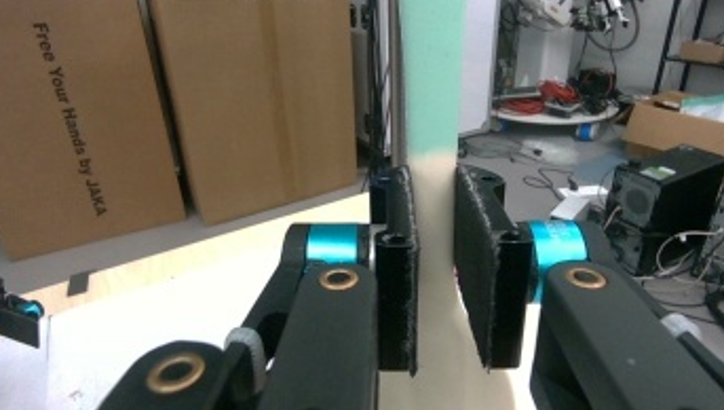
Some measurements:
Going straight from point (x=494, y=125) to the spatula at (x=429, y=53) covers 3.0 metres.
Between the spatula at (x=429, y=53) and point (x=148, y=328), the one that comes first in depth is the spatula at (x=429, y=53).
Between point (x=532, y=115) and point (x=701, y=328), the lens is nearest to point (x=701, y=328).
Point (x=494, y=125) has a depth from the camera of 2.9 metres.
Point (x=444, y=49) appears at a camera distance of 0.1 metres.
